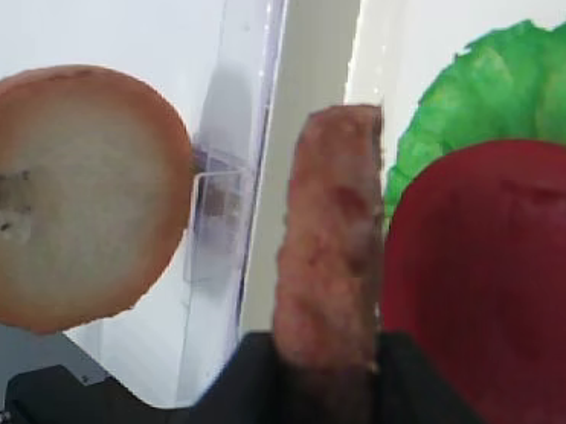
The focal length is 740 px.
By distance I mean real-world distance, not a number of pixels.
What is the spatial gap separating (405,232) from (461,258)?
0.018 meters

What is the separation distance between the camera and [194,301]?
0.270m

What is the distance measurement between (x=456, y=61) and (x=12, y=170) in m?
0.141

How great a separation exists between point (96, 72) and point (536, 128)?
14.7 centimetres

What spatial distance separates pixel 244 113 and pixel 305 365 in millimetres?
176

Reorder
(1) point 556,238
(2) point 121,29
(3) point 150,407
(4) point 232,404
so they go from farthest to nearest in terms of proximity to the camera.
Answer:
(3) point 150,407
(2) point 121,29
(1) point 556,238
(4) point 232,404

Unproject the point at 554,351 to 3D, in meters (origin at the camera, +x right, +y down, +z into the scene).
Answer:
(0.058, 0.030, 0.157)

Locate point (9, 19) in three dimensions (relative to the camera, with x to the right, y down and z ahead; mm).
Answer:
(-141, -100, 402)

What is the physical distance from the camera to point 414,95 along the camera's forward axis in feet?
0.725

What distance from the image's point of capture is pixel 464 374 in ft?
0.566

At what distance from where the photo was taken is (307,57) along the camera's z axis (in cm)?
23.0

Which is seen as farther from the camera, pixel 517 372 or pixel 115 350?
pixel 115 350

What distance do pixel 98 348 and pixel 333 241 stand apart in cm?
28.7

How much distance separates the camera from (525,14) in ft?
0.632

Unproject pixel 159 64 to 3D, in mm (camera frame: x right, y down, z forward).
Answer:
(-51, -60, 312)

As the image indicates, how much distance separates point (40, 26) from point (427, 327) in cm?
27.9

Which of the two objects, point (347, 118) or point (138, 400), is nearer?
point (347, 118)

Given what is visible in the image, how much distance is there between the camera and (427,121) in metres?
0.189

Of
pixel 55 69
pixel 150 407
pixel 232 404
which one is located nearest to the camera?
pixel 232 404

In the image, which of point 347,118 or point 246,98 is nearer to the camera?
point 347,118

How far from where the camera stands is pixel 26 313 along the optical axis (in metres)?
0.254

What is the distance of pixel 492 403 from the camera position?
16.8 cm

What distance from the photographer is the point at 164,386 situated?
33.5 centimetres
